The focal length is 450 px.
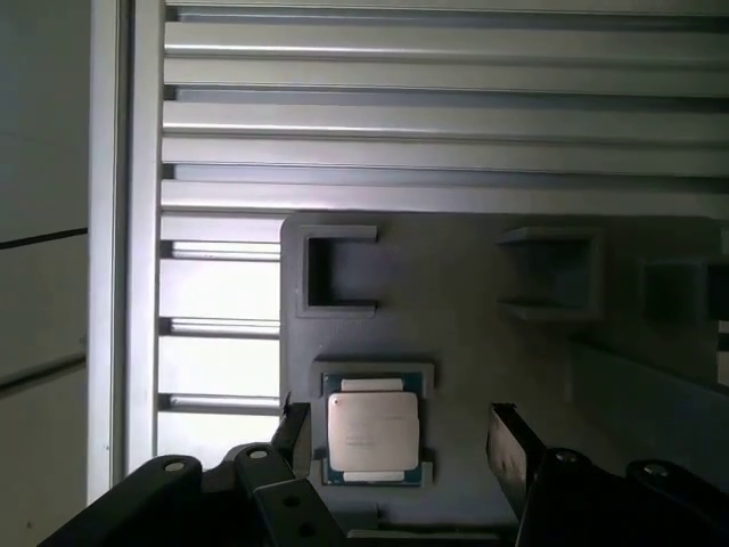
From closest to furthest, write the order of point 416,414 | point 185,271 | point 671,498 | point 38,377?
point 671,498 → point 416,414 → point 185,271 → point 38,377

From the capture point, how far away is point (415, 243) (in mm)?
222

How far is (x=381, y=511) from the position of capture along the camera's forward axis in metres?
0.225

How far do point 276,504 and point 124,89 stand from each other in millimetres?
229

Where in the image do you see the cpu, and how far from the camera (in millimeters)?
[373,430], 209 millimeters

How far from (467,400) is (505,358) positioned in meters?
0.028

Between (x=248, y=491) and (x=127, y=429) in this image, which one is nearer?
(x=248, y=491)

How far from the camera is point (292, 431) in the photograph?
0.421 feet

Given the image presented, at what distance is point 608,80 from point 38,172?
1257mm

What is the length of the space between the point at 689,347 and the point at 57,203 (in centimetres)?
126.2

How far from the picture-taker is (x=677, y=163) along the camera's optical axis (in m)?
0.225

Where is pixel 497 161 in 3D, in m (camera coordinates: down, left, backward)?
(-0.059, -0.066, -0.226)

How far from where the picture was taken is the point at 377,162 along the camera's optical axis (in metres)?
0.227

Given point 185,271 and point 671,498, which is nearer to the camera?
point 671,498

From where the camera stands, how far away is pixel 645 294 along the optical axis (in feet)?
0.716

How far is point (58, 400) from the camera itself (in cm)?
107.5

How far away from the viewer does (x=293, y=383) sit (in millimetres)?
224

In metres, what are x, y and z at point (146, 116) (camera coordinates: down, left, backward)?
(-0.083, 0.112, -0.227)
